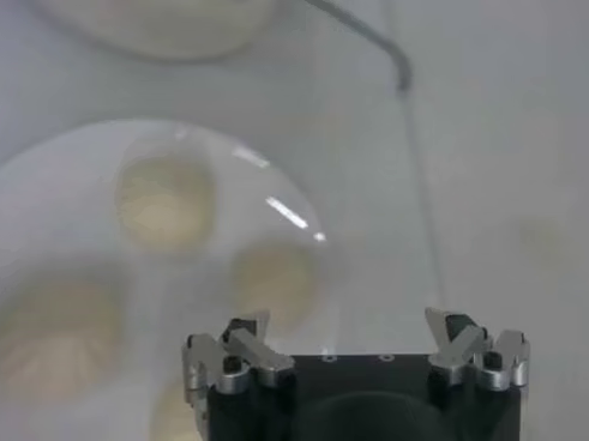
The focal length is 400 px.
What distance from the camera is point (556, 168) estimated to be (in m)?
0.402

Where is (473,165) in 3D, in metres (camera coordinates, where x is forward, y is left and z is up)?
(0.472, -0.222, 0.068)

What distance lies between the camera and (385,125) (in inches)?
21.93

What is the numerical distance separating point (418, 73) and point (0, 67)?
0.461m

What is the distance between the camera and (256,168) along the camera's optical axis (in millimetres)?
429

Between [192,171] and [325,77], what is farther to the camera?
[325,77]

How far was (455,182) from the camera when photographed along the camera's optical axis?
494mm

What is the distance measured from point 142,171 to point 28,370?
6.89 inches

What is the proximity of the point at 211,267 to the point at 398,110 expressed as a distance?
36.4 centimetres

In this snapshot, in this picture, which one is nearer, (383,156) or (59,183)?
(59,183)

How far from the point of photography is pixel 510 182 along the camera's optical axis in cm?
43.3

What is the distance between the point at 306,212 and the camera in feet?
1.487

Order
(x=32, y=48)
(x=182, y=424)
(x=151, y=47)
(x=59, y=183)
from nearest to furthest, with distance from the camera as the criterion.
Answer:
(x=182, y=424)
(x=59, y=183)
(x=32, y=48)
(x=151, y=47)

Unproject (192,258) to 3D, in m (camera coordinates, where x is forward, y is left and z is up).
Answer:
(0.375, 0.093, -0.035)

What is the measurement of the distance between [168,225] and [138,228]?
2.6 cm

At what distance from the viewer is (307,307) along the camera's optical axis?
0.417m

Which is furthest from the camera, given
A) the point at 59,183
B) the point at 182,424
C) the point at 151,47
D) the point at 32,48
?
the point at 151,47

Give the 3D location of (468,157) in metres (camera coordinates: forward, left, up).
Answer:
(0.476, -0.217, 0.079)

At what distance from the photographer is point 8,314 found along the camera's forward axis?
296mm

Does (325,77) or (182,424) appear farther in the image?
(325,77)

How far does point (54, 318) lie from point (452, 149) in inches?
18.00

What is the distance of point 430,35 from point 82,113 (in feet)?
1.403

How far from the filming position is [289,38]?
0.526 m
